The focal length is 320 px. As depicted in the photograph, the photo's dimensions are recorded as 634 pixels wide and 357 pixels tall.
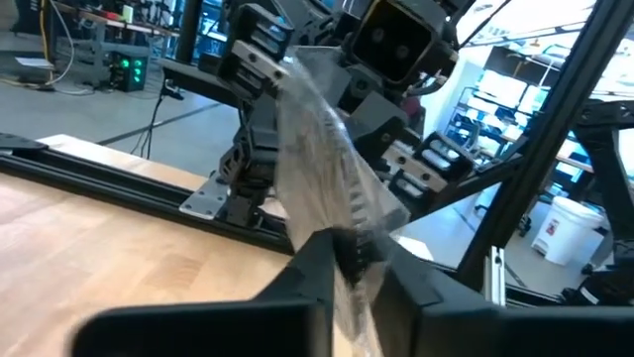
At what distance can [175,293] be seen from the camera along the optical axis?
1.110ft

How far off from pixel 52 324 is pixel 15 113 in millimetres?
3282

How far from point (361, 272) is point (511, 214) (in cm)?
42.8

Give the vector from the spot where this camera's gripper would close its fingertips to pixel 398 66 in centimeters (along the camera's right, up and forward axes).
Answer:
(4.2, 9.5, 10.2)

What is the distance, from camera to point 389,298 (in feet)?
0.246

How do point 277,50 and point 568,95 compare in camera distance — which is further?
point 568,95

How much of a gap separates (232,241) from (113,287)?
0.161m

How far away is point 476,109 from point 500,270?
410.4 cm

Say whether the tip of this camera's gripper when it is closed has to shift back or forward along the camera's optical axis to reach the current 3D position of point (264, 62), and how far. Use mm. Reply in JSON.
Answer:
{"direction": "forward", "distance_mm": 102}

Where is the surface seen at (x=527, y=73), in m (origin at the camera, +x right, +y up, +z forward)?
(2.461, 1.279, 3.760)

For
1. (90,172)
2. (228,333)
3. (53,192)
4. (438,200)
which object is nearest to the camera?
(228,333)

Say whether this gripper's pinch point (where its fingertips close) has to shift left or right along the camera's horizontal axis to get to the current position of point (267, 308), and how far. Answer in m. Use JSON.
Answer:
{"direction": "left", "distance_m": 0.016}

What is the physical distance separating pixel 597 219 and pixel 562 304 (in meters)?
3.087

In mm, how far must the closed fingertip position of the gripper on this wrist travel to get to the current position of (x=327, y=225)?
9

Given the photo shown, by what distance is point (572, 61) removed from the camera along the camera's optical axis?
1.236 feet

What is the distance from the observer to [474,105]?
13.192 feet

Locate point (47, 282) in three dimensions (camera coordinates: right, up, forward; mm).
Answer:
(-259, -95, 301)

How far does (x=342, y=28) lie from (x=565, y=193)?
4.219 meters

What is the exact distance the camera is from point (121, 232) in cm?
39.7

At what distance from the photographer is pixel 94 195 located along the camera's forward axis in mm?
444

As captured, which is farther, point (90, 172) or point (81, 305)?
point (90, 172)

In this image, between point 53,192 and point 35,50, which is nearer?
point 53,192

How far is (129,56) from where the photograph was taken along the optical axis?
3.982m

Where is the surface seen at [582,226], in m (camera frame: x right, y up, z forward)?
(2.361, -0.399, 2.844)

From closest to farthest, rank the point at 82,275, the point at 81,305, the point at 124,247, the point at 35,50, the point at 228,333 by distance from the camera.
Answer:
1. the point at 228,333
2. the point at 81,305
3. the point at 82,275
4. the point at 124,247
5. the point at 35,50

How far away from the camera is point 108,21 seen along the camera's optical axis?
147.34 inches

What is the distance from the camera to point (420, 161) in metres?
0.219
